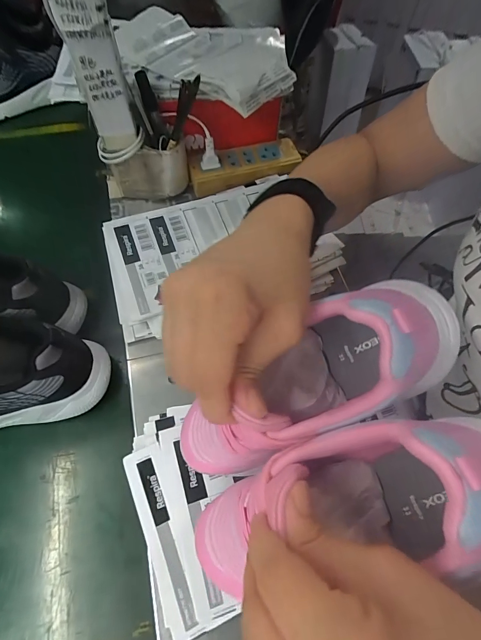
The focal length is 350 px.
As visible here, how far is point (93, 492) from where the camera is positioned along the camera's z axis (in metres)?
0.333

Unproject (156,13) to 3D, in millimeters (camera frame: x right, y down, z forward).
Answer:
(-114, -417, 471)

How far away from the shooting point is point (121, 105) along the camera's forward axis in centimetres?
37.7

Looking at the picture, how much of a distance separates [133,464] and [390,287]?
259 mm

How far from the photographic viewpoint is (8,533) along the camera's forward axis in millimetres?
317

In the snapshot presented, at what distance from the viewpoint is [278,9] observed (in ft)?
2.896

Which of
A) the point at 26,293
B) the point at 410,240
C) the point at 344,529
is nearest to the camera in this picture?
the point at 344,529

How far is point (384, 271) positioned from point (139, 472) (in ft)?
3.114

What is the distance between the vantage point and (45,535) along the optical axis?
0.314 metres

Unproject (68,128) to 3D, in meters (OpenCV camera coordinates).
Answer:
(-0.290, -0.324, 0.586)

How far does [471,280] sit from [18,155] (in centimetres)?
71.5

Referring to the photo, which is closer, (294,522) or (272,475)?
(294,522)

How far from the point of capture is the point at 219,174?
1.517 feet

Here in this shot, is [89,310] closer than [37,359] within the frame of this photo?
No

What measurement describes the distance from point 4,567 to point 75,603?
7.2 centimetres

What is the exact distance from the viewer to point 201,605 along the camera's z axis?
26.4 centimetres

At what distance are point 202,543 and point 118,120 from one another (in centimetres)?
42.8

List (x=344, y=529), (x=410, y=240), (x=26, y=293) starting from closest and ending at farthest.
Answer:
(x=344, y=529)
(x=26, y=293)
(x=410, y=240)

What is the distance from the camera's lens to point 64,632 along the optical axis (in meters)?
0.284

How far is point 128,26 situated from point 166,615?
0.635 metres

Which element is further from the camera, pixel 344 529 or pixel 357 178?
pixel 357 178

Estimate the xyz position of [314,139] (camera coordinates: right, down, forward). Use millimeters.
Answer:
(310, -754, 1446)

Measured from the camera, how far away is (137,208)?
48.5 cm
